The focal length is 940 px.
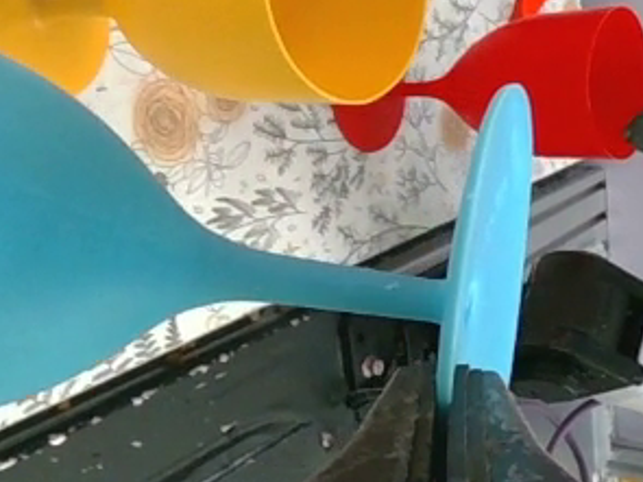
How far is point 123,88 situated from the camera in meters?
0.442

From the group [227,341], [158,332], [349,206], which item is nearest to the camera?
[158,332]

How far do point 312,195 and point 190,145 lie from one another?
0.314 feet

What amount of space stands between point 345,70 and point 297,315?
0.241 meters

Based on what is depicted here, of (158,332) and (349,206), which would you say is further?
(349,206)

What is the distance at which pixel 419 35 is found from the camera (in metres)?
0.328

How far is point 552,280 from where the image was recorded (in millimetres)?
551

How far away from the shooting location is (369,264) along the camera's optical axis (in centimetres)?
60.1

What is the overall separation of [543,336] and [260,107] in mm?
205

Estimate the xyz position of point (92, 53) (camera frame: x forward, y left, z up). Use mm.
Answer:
(425, 96, 80)

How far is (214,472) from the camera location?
49.2 cm

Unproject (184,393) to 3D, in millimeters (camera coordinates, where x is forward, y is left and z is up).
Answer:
(476, 65, -75)

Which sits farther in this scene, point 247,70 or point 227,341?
point 227,341

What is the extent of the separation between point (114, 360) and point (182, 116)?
0.393 ft

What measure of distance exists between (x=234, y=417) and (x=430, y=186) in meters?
0.225

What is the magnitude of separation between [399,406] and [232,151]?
0.389 metres

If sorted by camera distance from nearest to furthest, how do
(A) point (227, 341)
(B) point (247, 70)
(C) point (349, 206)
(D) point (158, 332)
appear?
(B) point (247, 70) → (D) point (158, 332) → (A) point (227, 341) → (C) point (349, 206)

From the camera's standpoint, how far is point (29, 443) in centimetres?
41.2

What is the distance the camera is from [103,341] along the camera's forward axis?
169 millimetres

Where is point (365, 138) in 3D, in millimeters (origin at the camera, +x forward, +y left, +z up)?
(577, -29, 62)

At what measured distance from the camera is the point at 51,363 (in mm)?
167

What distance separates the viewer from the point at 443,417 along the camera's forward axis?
0.382 ft
